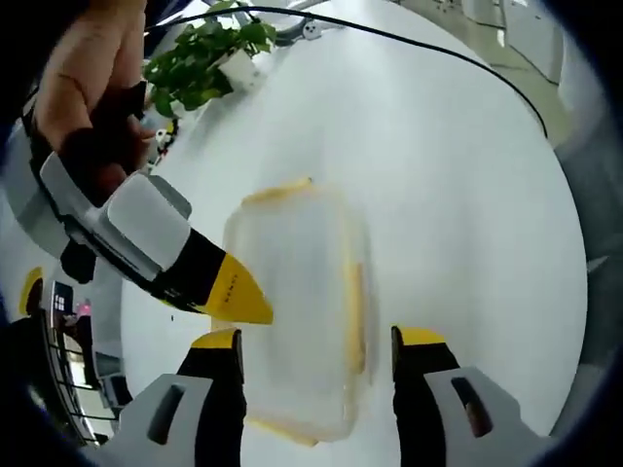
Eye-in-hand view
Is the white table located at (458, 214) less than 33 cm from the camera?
Yes
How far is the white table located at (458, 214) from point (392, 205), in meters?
0.061 m
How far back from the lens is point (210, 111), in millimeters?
508 mm
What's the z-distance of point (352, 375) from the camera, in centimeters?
14.5 cm
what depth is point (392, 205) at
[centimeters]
17.4 cm
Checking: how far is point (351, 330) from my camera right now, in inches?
6.2 in
